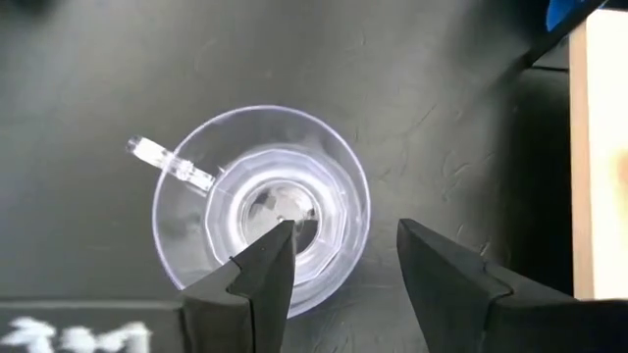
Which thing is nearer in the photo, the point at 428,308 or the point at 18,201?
the point at 428,308

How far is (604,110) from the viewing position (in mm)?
156

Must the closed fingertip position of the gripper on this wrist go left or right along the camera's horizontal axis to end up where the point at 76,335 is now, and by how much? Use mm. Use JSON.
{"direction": "left", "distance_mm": 38}

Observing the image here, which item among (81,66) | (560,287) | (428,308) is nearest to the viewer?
(428,308)

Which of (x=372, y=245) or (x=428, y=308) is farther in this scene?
(x=372, y=245)

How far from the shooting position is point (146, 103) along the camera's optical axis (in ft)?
0.65

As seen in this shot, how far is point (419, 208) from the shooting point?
0.19m

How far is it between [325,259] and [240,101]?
0.11 meters

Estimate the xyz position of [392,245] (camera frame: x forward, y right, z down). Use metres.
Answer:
(0.183, 0.044, 0.040)

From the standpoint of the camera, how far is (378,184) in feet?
0.62

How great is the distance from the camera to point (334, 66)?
20.4 centimetres

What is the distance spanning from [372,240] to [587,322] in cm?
14.5

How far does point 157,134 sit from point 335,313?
15.0cm

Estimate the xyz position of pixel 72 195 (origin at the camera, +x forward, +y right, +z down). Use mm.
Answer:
(187, -145, 11)

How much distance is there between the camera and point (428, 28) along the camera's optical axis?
0.21m

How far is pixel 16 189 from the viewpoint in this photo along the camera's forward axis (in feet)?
0.61

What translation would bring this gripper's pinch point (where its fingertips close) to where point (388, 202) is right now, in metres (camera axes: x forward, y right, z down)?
(0.078, 0.033, -0.004)

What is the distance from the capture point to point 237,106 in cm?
19.8

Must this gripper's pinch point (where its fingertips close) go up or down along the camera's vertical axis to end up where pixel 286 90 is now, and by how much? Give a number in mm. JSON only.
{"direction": "up", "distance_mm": 73}

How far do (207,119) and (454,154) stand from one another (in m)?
0.15

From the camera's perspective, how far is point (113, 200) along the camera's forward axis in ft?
0.61

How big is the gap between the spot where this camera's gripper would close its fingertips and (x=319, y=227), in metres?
0.07

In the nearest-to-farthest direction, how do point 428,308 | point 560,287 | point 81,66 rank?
point 428,308, point 560,287, point 81,66

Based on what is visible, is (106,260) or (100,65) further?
(100,65)

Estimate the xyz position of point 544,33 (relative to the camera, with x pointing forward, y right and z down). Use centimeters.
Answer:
(21.1, 15.4, -9.7)

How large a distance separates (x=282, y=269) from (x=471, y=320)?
0.04m

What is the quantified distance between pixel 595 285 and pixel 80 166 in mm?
277
